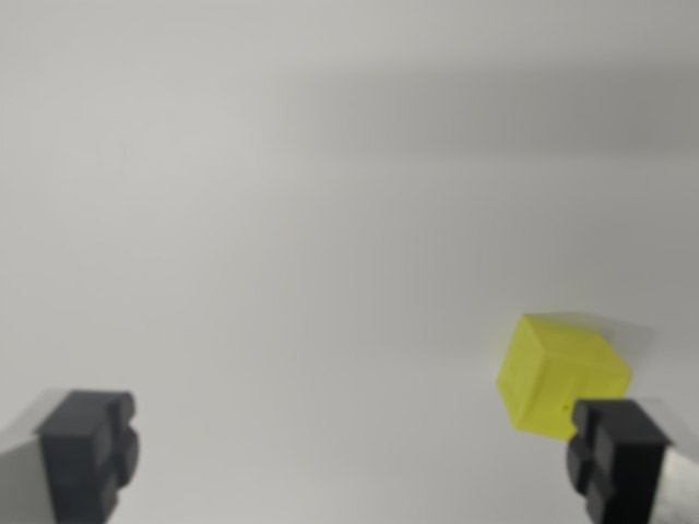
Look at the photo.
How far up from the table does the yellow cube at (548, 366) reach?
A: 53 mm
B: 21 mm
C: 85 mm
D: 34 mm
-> A: 53 mm
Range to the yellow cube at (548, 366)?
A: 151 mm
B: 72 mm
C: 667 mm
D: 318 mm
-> D: 318 mm
